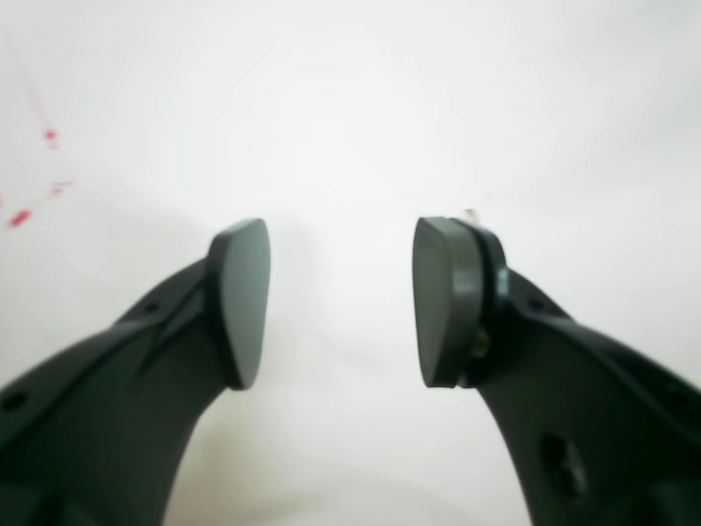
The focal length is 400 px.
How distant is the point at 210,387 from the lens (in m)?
0.09

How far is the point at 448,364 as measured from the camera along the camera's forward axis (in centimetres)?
9.0

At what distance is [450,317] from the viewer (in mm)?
84

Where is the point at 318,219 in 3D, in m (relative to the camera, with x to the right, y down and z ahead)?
(-0.018, -0.025, 0.228)

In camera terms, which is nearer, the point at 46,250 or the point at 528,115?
the point at 528,115

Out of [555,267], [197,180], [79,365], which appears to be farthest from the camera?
[197,180]

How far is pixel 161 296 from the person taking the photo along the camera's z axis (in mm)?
86

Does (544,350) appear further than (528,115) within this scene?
No

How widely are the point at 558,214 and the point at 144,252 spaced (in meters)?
0.26

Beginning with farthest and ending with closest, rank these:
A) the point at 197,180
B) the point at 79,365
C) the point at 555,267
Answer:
the point at 197,180, the point at 555,267, the point at 79,365

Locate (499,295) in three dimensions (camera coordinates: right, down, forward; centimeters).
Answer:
(3.1, 0.7, 8.3)

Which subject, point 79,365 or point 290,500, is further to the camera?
point 290,500

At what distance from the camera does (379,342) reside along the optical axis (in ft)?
0.72

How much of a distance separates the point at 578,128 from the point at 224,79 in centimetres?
20.1

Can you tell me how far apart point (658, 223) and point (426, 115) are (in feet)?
0.38

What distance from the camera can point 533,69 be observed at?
18.6cm

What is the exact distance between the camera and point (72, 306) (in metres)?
0.30

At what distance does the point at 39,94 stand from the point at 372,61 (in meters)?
0.27

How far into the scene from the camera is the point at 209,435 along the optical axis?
0.27 metres

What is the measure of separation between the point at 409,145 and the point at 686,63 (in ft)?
0.40

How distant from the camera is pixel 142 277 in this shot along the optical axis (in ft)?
0.91

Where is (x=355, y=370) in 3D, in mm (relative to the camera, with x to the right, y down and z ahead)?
(3, 61, 225)

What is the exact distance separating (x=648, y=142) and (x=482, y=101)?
0.07 metres
